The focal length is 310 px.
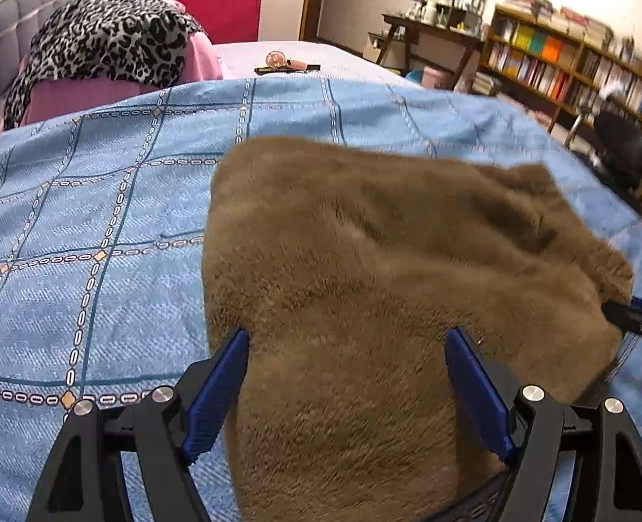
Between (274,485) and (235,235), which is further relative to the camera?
(235,235)

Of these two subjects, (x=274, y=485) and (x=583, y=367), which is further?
(x=583, y=367)

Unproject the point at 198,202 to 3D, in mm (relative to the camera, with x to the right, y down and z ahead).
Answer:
(-121, -56, 281)

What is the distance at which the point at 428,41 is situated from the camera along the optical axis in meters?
2.577

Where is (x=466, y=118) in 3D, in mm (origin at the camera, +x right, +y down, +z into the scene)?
(276, -274, 499)

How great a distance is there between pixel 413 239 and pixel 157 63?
84.8cm

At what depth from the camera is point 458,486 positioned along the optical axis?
3.44 inches

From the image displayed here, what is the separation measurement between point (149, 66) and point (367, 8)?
4108mm

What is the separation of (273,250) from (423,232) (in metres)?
0.089

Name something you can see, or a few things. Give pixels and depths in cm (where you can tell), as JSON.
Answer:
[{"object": "brown pants", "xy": [402, 280], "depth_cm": 13.7}, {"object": "blue blanket", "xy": [76, 229]}]

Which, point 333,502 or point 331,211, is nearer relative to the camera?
point 333,502

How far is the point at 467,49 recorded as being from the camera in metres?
1.848

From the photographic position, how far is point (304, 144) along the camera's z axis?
0.657 ft

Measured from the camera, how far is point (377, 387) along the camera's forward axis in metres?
0.106

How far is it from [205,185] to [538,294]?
1.009ft

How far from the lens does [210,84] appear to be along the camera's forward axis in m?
0.404

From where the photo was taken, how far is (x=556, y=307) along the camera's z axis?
0.460 ft

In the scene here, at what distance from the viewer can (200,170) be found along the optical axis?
0.314 metres
